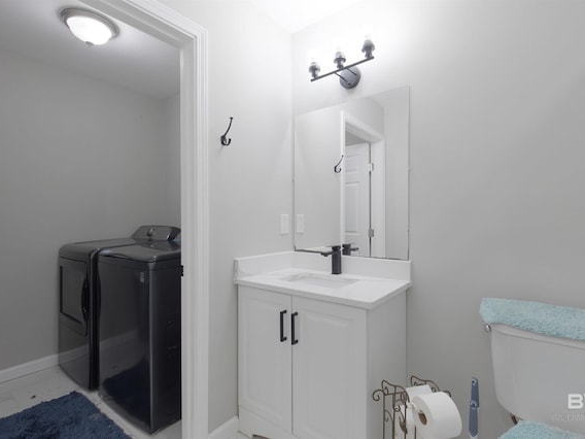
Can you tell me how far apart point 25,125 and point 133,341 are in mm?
1947

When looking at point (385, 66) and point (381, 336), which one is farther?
point (385, 66)

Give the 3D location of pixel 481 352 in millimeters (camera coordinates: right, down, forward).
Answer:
(881, 620, 1309)

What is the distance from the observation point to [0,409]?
1.95 meters

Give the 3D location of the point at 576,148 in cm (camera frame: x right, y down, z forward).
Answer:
(113, -28, 110)

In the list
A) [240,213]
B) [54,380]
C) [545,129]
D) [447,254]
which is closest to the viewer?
[545,129]

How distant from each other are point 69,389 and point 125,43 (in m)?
2.50

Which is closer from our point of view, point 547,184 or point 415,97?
point 547,184

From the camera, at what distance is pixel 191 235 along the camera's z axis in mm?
1472

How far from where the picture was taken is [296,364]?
141 centimetres

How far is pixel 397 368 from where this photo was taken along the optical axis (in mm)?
1419

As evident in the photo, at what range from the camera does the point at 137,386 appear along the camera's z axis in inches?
67.6

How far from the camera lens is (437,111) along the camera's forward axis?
1.44 m

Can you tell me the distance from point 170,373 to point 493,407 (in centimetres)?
168

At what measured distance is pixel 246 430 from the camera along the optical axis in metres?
1.60

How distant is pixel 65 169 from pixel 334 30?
241 cm

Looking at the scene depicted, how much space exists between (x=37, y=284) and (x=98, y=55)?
1867 millimetres

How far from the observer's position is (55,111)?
2498mm

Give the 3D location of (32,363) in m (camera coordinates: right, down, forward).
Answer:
(-2.04, 1.13, 2.39)

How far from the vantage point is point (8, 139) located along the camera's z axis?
2.29 meters

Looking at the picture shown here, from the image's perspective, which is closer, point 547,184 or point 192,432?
point 547,184

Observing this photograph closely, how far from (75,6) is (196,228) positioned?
4.95 ft

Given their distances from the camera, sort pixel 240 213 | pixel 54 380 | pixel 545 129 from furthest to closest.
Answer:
1. pixel 54 380
2. pixel 240 213
3. pixel 545 129
